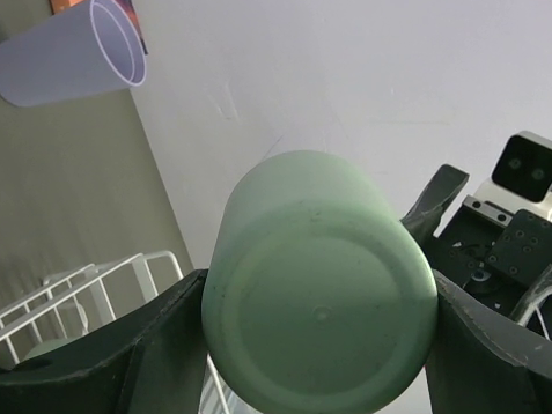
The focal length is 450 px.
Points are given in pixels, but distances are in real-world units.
- need distance the spot at pixel (x=79, y=271) to the spot at pixel (x=516, y=10)
A rough figure will do. Reply in plain English.
- My estimate is 682 mm.
- I want to know how far the spot at pixel (x=516, y=10) is from the camera. A rough figure will do. Reply in plain English.
- 648 mm.
- Let me know the depth of the spot at pixel (x=142, y=9). A rough figure will do. Reply in plain English.
- Around 736 mm.
- what depth is the spot at pixel (x=469, y=74) at
A rough figure will do. Reply in plain English.
- About 678 mm.
- What's the z-distance of the spot at pixel (x=192, y=412) from the camera? A rough figure will do. Reply in plain English.
- 118 mm, roughly.
